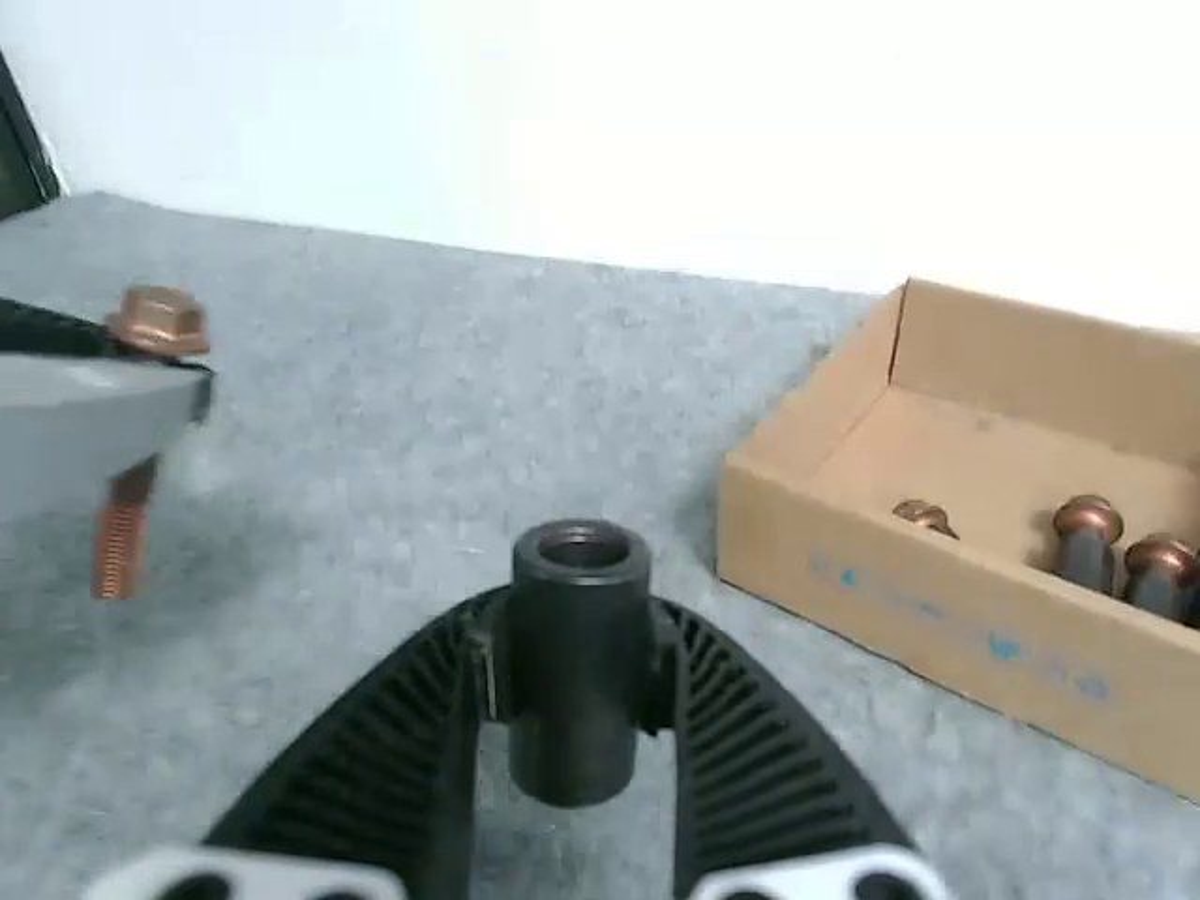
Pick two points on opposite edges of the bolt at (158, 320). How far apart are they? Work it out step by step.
True span ≈ 1.6 cm
Edges: (158, 285), (158, 357)
Span in pixels = 357 − 285 = 72 px
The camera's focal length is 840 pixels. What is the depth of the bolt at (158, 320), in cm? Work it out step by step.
Distance = focal length × true span / span in pixels = 840 × 1.6 / 72 = 18.7 cm
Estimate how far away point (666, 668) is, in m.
0.115
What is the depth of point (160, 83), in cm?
57.1
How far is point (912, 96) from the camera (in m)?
0.402
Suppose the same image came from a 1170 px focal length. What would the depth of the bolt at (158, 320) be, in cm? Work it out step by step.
Distance = focal length × true span / span in pixels = 1170 × 1.6 / 72 = 26.0 cm
